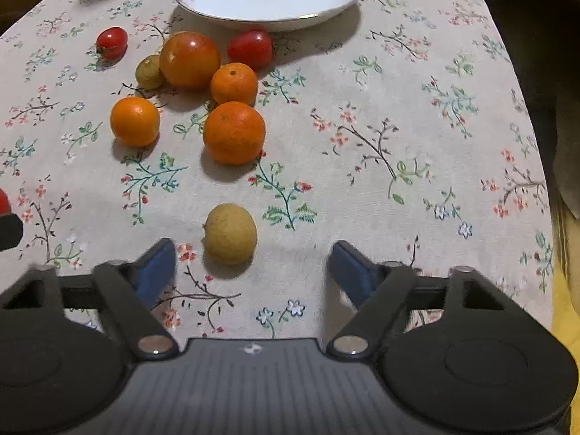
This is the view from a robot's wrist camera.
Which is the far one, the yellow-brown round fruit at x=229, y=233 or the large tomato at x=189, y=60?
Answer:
large tomato
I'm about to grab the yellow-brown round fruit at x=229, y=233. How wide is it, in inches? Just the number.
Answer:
1.0
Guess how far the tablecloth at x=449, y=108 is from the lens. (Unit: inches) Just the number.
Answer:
7.9
